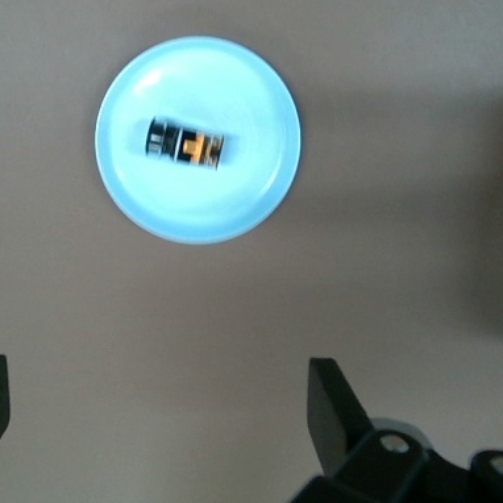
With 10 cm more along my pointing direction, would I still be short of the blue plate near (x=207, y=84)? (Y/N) Y
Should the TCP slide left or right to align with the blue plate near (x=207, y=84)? For the blue plate near (x=207, y=84), it's right.
